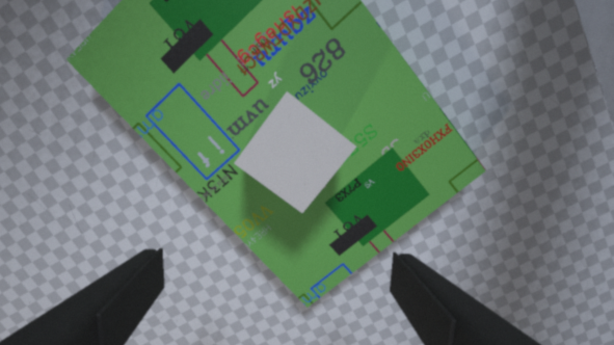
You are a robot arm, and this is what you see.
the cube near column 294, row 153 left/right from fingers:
0.008 m right.
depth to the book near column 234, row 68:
0.195 m.
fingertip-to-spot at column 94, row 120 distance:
0.186 m.
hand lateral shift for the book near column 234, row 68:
0.028 m left.
